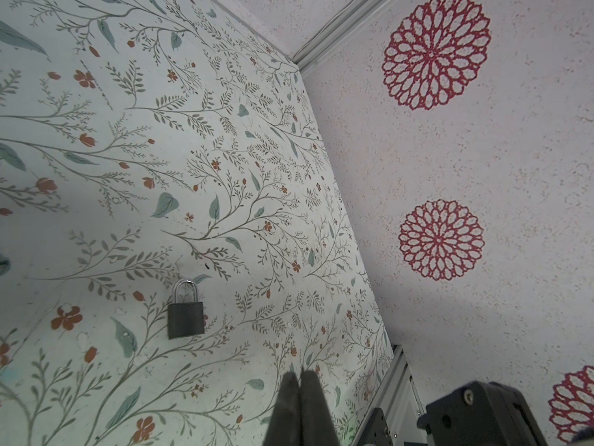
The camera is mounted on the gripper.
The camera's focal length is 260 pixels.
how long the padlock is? About 0.052 meters, I think.
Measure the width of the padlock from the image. roughly 0.030 meters
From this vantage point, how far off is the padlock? I'd say 0.242 meters.
